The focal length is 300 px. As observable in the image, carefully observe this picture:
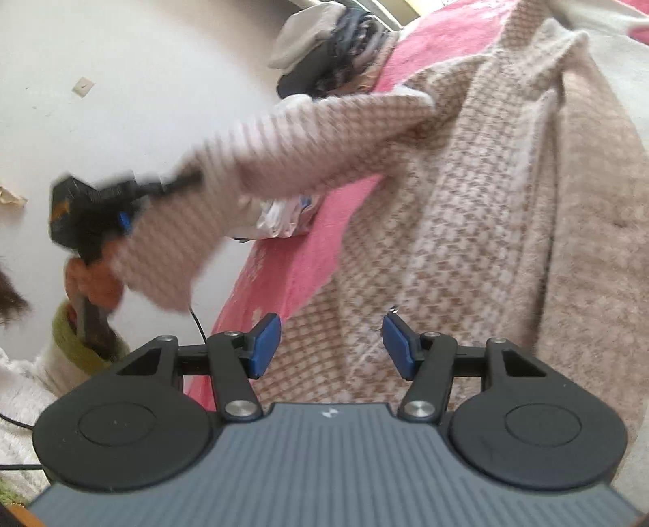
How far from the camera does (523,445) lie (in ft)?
0.140

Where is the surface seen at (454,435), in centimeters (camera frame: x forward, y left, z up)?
(5.0, -2.4, -3.2)

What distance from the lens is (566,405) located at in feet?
0.166

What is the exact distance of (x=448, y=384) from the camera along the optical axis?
71 millimetres

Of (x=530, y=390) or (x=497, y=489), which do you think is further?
(x=530, y=390)

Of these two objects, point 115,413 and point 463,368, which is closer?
point 115,413

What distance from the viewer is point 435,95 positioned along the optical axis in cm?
23.9

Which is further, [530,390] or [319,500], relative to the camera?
[530,390]

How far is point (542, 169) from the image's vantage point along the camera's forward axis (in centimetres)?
15.7

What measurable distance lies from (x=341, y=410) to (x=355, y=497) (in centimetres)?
2.4

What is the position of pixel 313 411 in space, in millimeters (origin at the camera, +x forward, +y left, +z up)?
(61, 4, -30)

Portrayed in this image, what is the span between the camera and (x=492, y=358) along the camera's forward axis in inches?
3.15

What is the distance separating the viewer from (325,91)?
0.620 m

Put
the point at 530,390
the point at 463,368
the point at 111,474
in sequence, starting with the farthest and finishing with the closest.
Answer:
the point at 463,368 → the point at 530,390 → the point at 111,474

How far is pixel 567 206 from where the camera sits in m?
0.146

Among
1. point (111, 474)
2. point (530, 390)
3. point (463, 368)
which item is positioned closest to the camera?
point (111, 474)

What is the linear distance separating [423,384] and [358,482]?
36mm

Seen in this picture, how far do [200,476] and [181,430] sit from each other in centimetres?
1.3

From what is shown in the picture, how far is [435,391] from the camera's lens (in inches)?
2.63

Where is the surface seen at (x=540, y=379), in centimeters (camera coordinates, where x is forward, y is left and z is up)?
(6.3, -5.6, -2.8)
